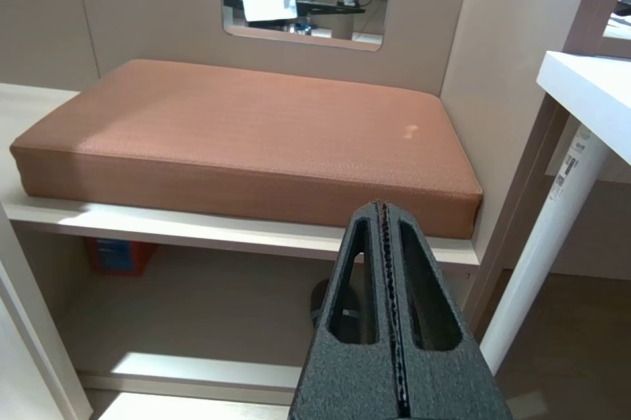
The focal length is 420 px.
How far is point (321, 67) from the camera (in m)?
0.91
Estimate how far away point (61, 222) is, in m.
0.58
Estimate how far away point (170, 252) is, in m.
1.03
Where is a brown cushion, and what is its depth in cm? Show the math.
Position in the image: (186, 137)
Edges: (37, 122), (469, 165)
Span in pixels = √((469 - 37)² + (165 - 122)²) = 434 px
True span ≈ 64.8 cm
Depth = focal length · true span / span in pixels = 420 · 64.8 / 434 = 62.7 cm
